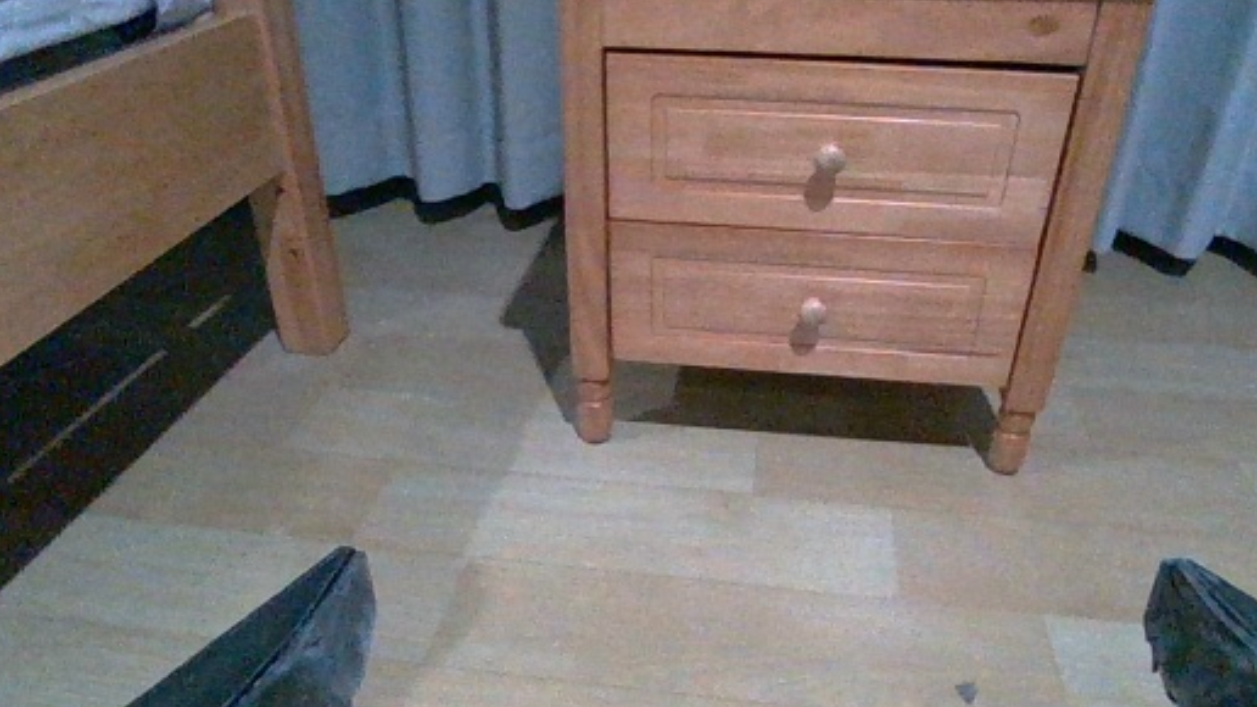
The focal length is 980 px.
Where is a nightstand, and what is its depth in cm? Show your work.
Pixel: (846, 106)
Endpoints: (565, 170), (1103, 183)
Apparent size = √((1103 − 565)² + (183 − 170)²) = 538 px
Physical size ≈ 42.6 cm
Distance from the camera = focal length × physical size ÷ apparent size = 980 × 42.6 ÷ 538 = 77.6 cm
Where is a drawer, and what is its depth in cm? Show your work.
Pixel: (909, 152)
Endpoints: (608, 137), (1058, 160)
Apparent size = √((1058 − 608)² + (160 − 137)²) = 451 px
Physical size ≈ 35.5 cm
Distance from the camera = focal length × physical size ÷ apparent size = 980 × 35.5 ÷ 451 = 77.1 cm
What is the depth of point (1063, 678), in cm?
74.0
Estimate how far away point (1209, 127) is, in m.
1.163
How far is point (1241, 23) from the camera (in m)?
1.085
